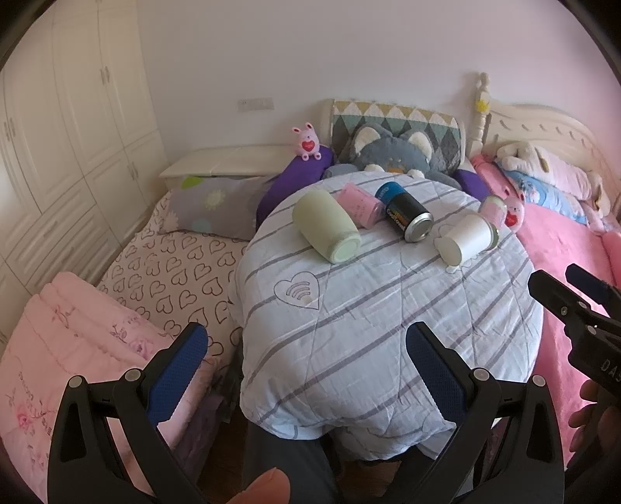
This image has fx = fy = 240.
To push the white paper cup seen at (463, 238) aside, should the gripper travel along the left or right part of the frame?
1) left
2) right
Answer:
2
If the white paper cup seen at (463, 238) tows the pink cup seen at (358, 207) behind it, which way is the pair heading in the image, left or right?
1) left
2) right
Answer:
2
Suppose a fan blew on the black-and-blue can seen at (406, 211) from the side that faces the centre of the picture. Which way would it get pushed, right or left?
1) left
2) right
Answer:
2
